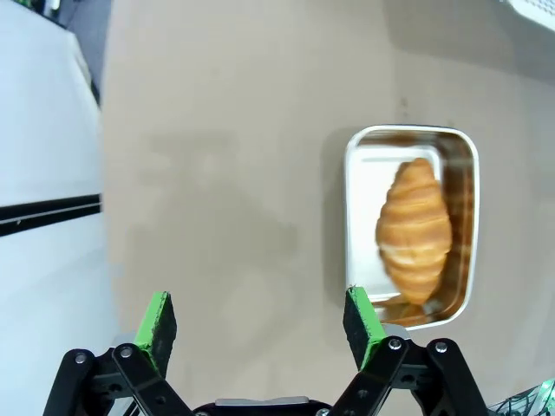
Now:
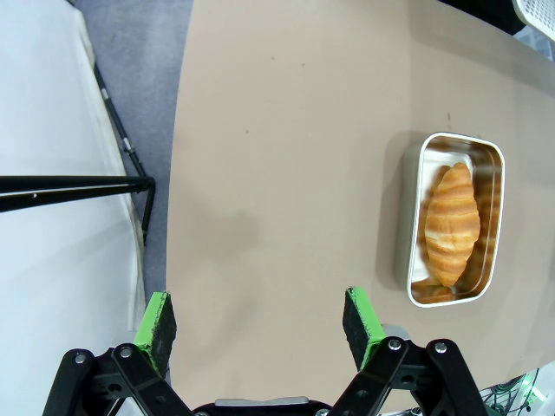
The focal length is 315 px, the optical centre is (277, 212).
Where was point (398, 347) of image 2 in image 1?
on the gripper
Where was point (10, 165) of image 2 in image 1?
[8, 191]
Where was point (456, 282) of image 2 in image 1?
[427, 300]
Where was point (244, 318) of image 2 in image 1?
[190, 339]
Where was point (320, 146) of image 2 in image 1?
[245, 157]
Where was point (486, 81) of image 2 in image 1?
[455, 53]
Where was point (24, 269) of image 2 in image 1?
[27, 287]
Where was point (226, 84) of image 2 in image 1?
[145, 105]
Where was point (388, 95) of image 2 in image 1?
[324, 88]
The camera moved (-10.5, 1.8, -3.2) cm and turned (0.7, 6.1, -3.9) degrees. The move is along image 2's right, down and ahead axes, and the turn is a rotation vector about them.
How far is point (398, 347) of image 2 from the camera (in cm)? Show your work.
In image 1: it moves with the camera, so can't triangulate
Depth by eye ≈ 9.3 cm
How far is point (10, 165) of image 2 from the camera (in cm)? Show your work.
In image 1: (8, 191)
Lens distortion: too large to triangulate
Depth by eye ≈ 54.3 cm
